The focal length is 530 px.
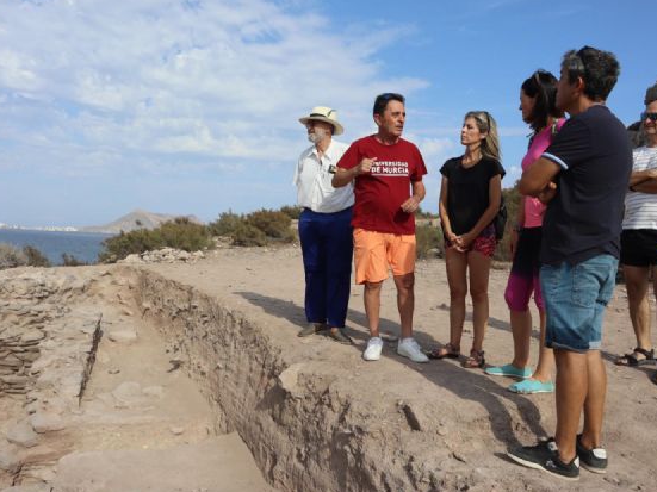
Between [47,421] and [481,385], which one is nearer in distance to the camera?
[481,385]

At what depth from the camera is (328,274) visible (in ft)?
16.9

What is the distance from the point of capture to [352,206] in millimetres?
5116

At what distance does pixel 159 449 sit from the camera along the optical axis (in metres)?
5.29

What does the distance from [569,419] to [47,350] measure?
611 cm

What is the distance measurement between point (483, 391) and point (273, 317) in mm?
2878

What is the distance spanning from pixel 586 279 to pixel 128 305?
26.5 feet

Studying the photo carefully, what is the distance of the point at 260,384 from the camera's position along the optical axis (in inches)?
200

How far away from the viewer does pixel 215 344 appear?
6373 mm

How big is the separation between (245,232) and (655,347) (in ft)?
35.3

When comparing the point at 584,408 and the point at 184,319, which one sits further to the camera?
the point at 184,319

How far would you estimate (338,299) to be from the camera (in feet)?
16.8

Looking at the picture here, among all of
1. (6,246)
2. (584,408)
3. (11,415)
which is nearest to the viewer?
(584,408)

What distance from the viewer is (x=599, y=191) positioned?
2627mm

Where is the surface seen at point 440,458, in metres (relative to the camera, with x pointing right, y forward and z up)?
(0.64, 3.03, -1.22)

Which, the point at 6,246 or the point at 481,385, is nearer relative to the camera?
the point at 481,385

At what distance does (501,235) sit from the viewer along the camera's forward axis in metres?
4.09

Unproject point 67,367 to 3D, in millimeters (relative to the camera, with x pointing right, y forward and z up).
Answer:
(-3107, 6163, -1447)

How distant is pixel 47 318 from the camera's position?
7.36 metres

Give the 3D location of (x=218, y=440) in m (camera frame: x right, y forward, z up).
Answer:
(-1.12, 5.32, -1.98)

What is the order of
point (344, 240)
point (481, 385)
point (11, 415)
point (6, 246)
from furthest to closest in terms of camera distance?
point (6, 246) → point (11, 415) → point (344, 240) → point (481, 385)

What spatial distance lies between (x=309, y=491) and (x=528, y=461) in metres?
1.80

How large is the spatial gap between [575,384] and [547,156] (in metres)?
1.13
